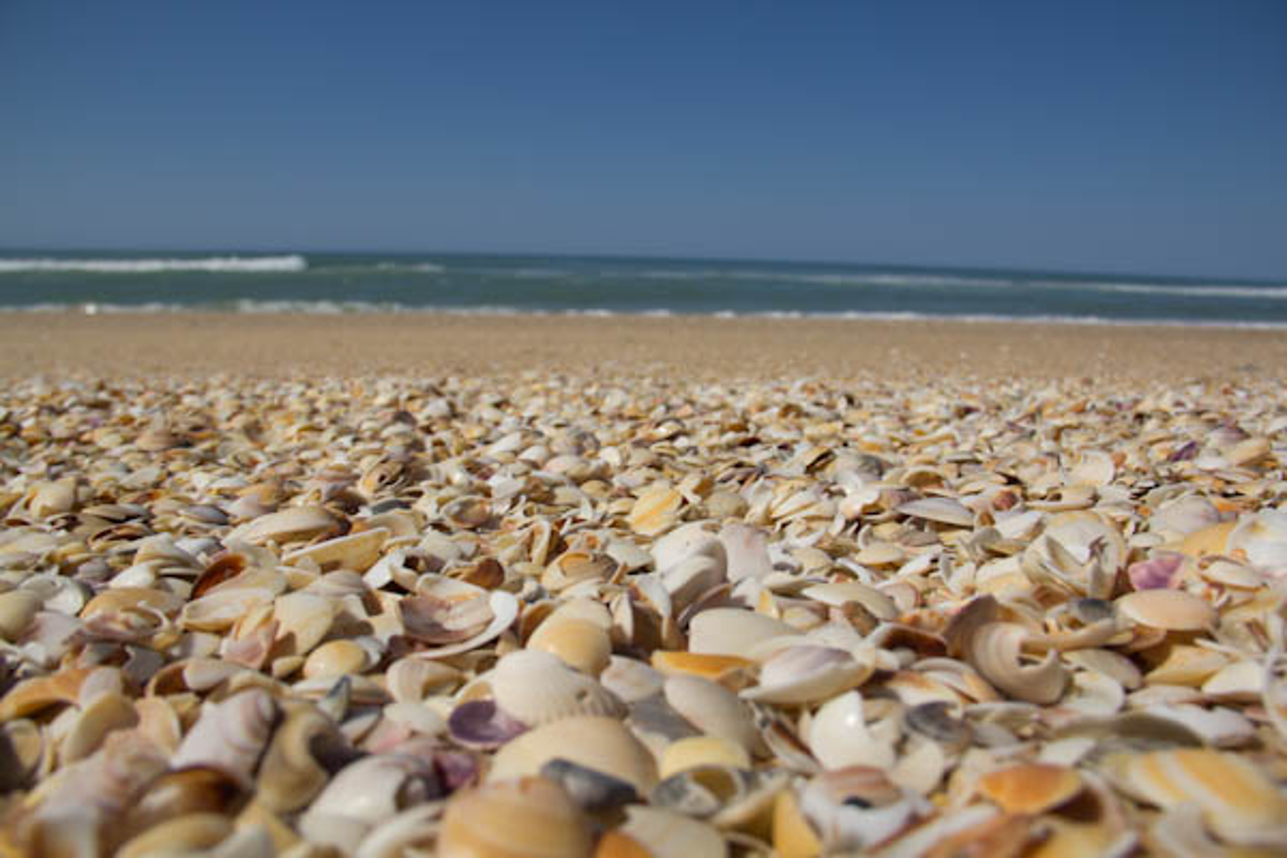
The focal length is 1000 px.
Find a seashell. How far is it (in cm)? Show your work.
Position in the image: (578, 749)
Endpoints: (500, 749), (651, 753)
Span in pixels = √((651 - 500)² + (753 - 749)²) = 151 px
True span ≈ 3.5 cm
Distance = focal length × true span / span in pixels = 1000 × 3.5 / 151 = 23.2 cm
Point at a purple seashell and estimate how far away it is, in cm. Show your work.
Position in the image: (483, 726)
Endpoints: (447, 721), (526, 730)
Span in pixels = √((526 - 447)² + (730 - 721)²) = 80 px
True span ≈ 2.0 cm
Distance = focal length × true span / span in pixels = 1000 × 2.0 / 80 = 25.0 cm
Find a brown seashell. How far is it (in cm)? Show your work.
Position in the image: (1030, 788)
Endpoints: (979, 790), (1080, 786)
Span in pixels = √((1080 - 979)² + (790 - 786)²) = 101 px
True span ≈ 2.1 cm
Distance = focal length × true span / span in pixels = 1000 × 2.1 / 101 = 20.8 cm
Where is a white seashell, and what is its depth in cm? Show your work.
Position in the image: (548, 689)
Endpoints: (492, 676), (625, 708)
Span in pixels = √((625 - 492)² + (708 - 676)²) = 137 px
True span ≈ 3.5 cm
Distance = focal length × true span / span in pixels = 1000 × 3.5 / 137 = 25.5 cm
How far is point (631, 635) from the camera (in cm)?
29.0
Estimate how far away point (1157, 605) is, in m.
0.28
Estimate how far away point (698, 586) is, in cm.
31.0
